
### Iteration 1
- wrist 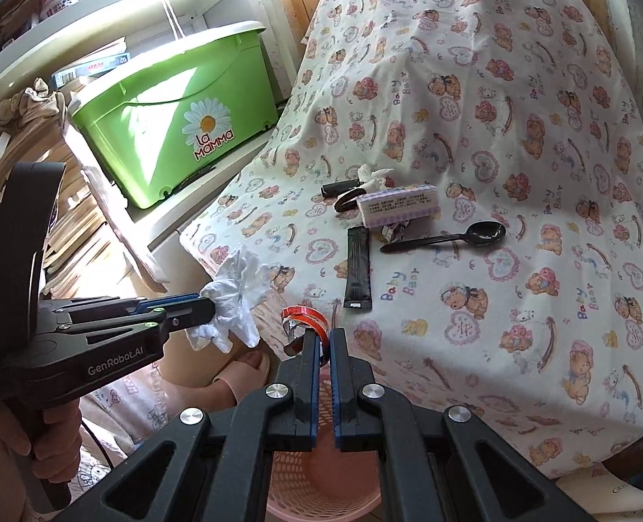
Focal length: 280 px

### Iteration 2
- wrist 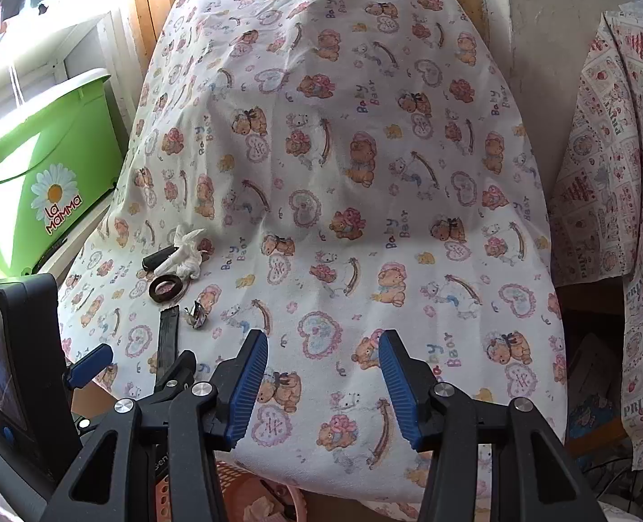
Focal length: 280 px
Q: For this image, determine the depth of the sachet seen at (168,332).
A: About 207 millimetres
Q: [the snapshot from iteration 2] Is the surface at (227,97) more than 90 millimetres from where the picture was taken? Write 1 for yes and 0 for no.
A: 1
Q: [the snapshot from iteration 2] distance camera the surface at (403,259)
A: About 234 millimetres
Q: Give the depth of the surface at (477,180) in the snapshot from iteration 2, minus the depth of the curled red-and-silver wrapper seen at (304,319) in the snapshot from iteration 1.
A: 131 millimetres
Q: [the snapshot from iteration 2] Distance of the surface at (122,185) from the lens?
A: About 374 millimetres
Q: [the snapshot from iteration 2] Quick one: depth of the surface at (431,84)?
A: About 233 millimetres
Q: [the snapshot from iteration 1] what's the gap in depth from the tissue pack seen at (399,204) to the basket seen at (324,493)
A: About 159 millimetres
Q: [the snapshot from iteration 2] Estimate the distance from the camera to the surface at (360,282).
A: About 225 millimetres
